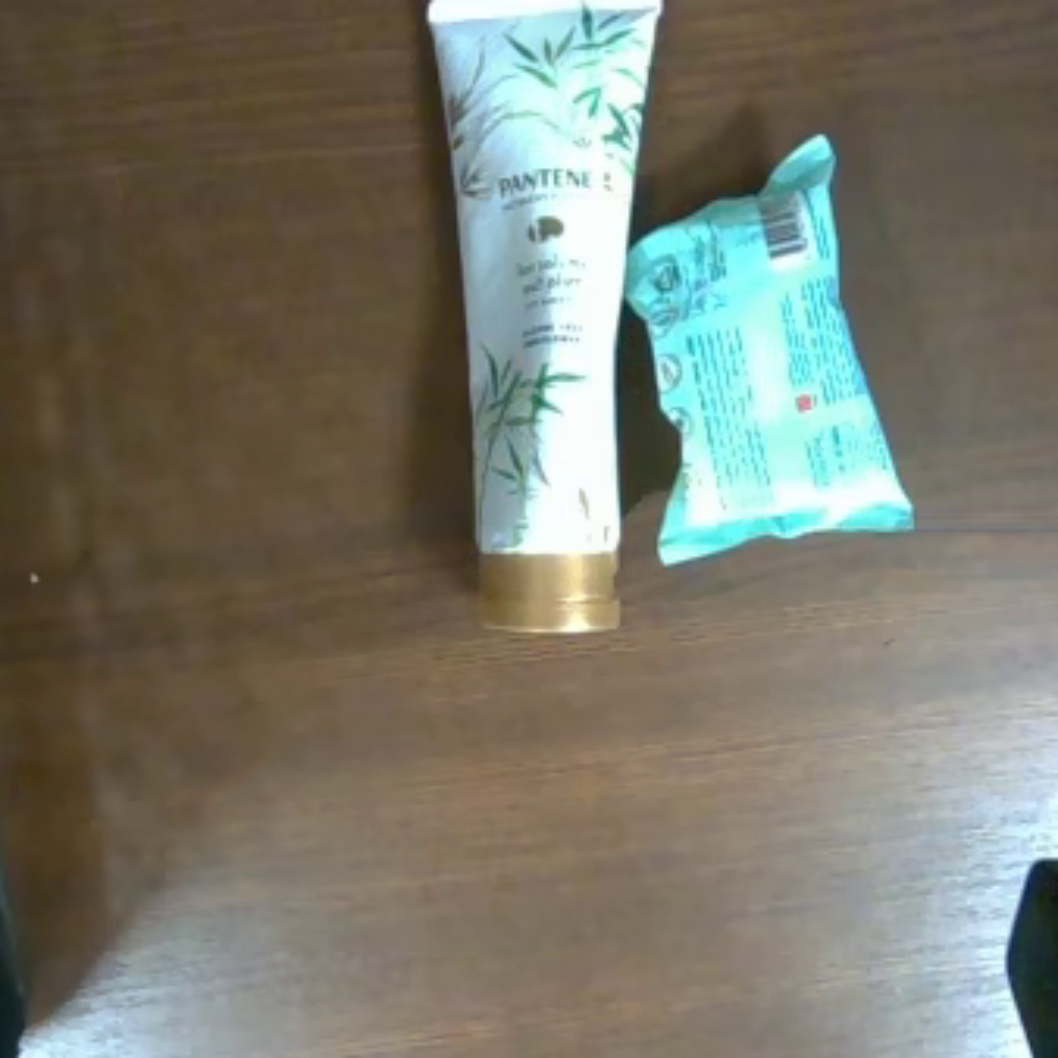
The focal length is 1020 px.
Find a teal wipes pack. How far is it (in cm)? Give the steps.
Position in the image: (771, 408)
Edge pixels: (737, 197), (786, 538)
Span in pixels = √((786 - 737)² + (538 - 197)²) = 345 px
True span ≈ 11.4 cm
Depth = focal length × true span / span in pixels = 1020 × 11.4 / 345 = 33.7 cm
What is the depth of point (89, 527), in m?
0.376
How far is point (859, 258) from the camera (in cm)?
36.4
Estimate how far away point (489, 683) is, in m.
0.387
